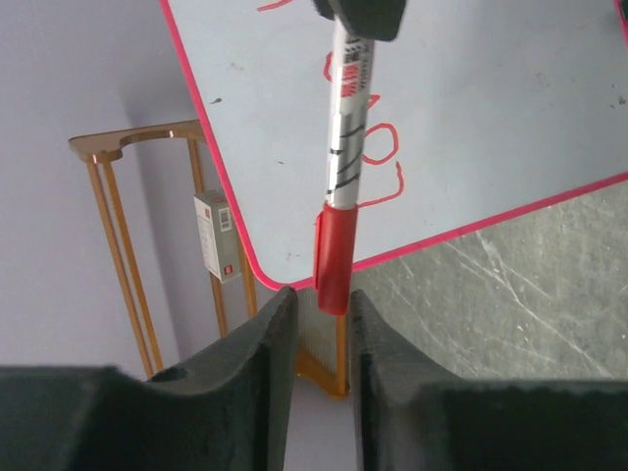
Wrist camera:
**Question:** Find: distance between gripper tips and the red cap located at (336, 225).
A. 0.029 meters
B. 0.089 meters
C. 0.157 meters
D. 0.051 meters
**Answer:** A.

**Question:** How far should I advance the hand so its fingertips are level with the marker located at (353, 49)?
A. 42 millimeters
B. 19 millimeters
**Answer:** B.

